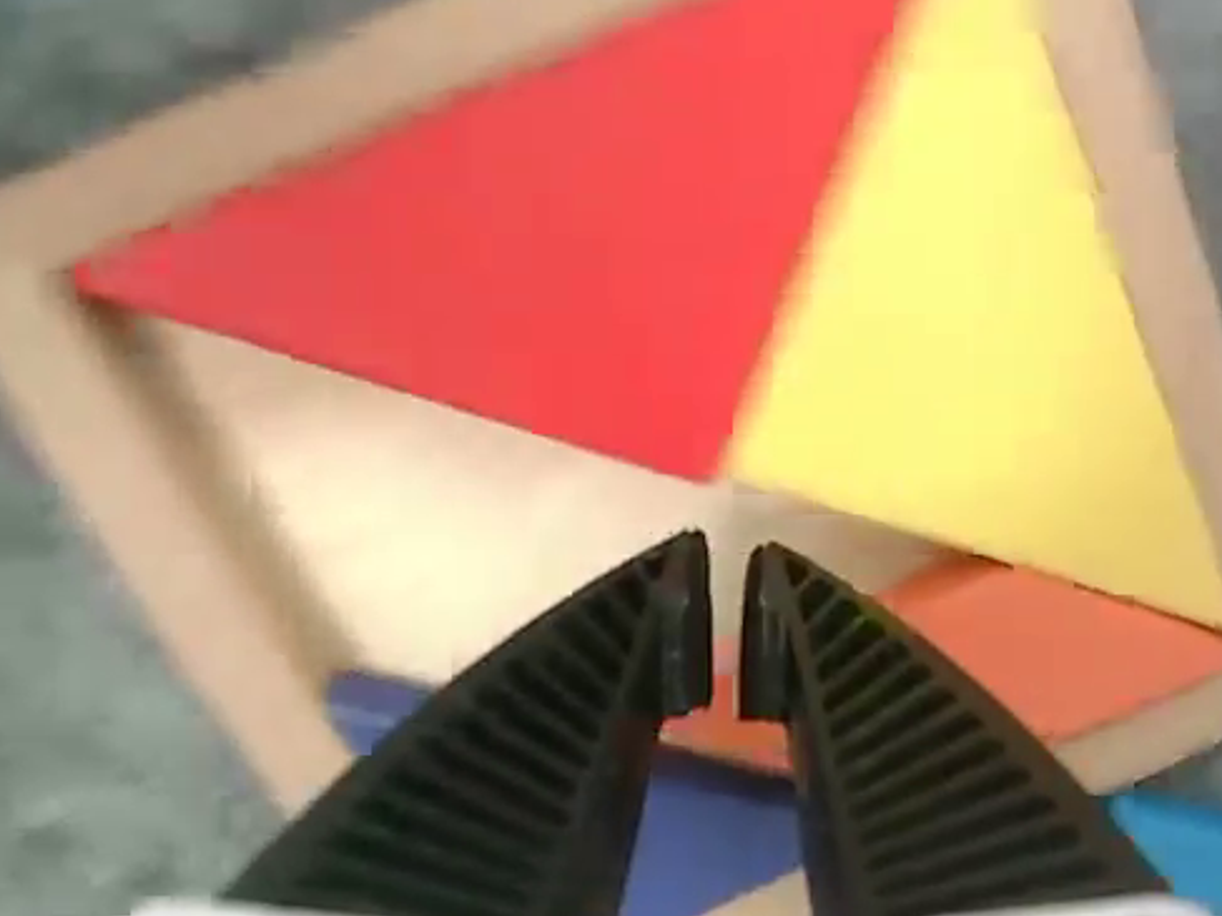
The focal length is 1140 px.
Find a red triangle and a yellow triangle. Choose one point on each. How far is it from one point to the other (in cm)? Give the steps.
Red triangle: at (558, 254), depth ≈ 12.2 cm
Yellow triangle: at (954, 392), depth ≈ 13.3 cm
Difference in the image plane ≈ 4.7 cm
Depth difference = 13.3 − 12.2 = 1.1 cm
Total distance = √(difference in the image plane² + depth difference²) = √(4.7² + 1.1²) = 4.8 cm
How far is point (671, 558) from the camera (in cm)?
11.7
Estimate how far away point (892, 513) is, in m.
0.135
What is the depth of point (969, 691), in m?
0.100
